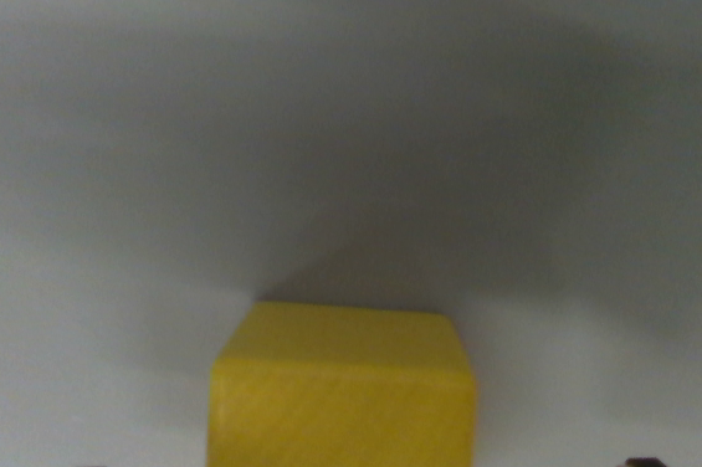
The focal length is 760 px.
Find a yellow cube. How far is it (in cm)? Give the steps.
Pixel: (342, 409)
Edge pixels: (209, 401), (475, 401)
Apparent size = 475 − 209 = 266 px
Physical size ≈ 4.4 cm
Depth = focal length × physical size / apparent size = 760 × 4.4 / 266 = 12.6 cm
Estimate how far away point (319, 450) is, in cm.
12.5
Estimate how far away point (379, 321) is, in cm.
15.7
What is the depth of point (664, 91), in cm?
16.1
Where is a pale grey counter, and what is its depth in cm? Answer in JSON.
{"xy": [367, 80], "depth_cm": 16.0}
